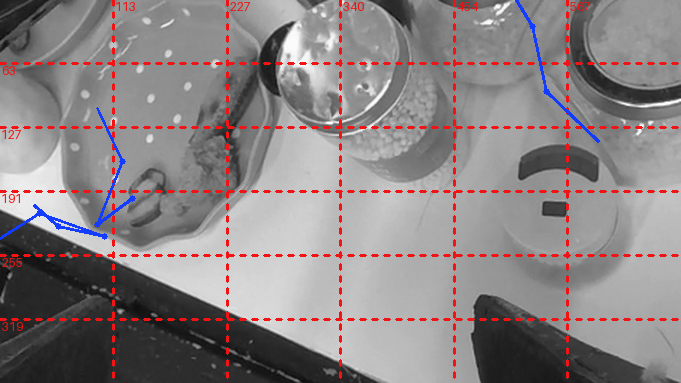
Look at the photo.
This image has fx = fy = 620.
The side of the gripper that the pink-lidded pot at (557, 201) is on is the right.
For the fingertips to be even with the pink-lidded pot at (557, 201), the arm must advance 90 millimetres.
